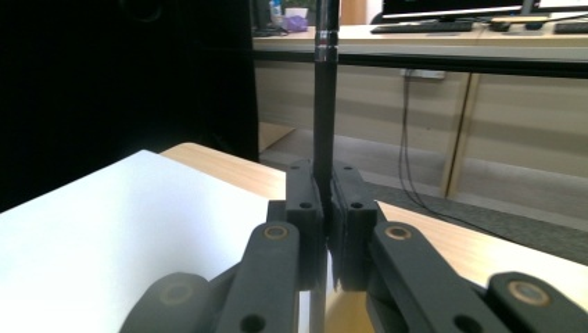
1. How far do you reckon the spot at pixel 395,178 is from the long desk at 443,35? Use inches.
About 27.6 in.
2. How far do you reckon the spot at pixel 180,96 is from the spot at pixel 394,149? Use inches.
About 40.0 in.
3. How far do you reckon the spot at pixel 533,261 is from the spot at pixel 46,197? Use inches.
About 27.4 in.
4. How far do you reckon the spot at pixel 330,72 is from the spot at pixel 200,14? Use inches.
About 52.6 in.
5. Need depth of the spot at pixel 200,14 from the camera. Use inches.
About 48.0 in.
